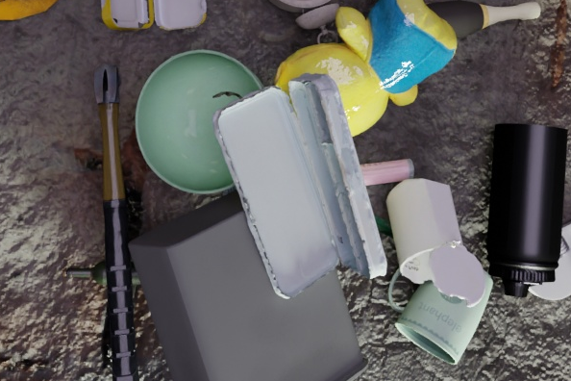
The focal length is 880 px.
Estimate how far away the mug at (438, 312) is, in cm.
101.8
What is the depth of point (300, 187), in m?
0.804
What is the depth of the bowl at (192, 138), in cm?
94.4
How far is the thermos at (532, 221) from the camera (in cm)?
103.9
